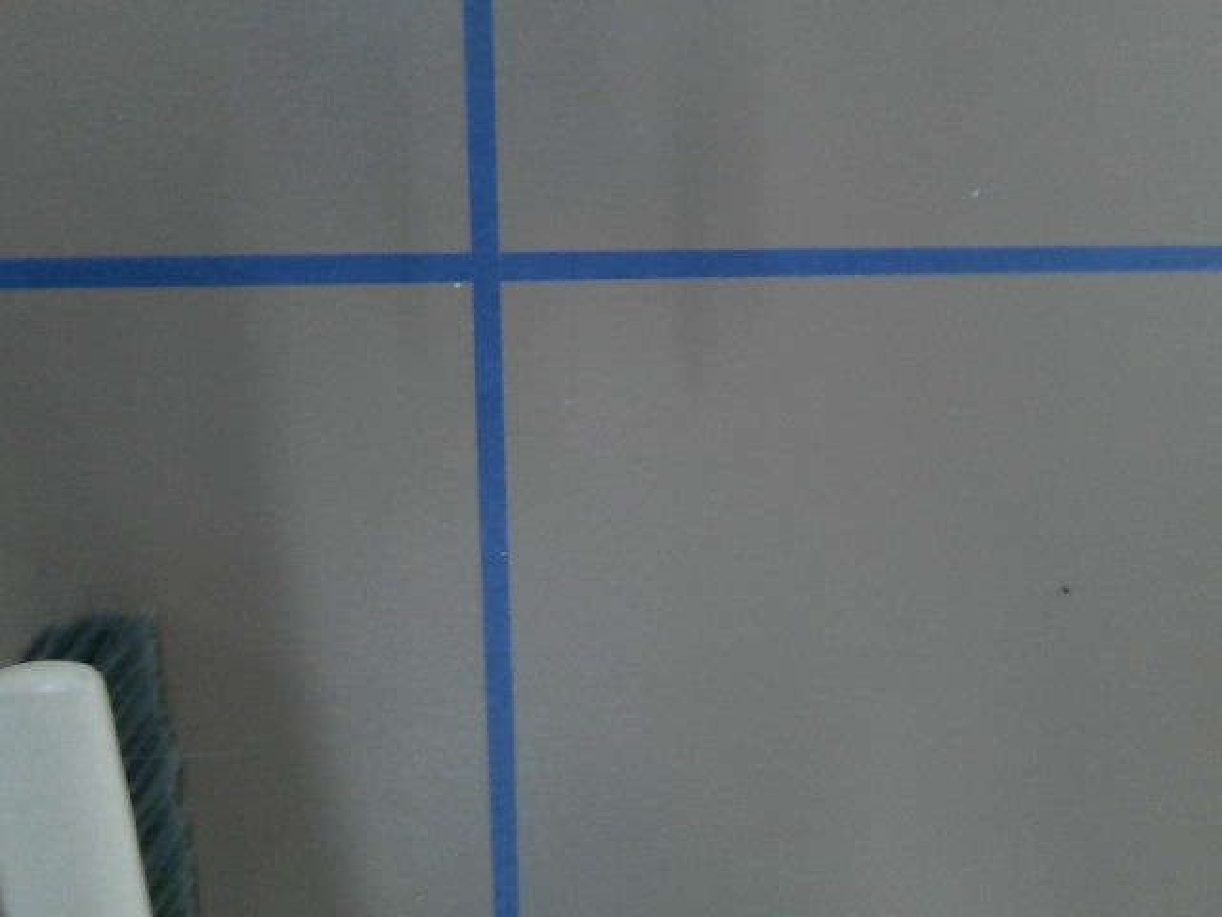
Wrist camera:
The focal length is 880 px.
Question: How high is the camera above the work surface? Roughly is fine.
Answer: 32 cm

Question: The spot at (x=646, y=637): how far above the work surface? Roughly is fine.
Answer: 0 cm

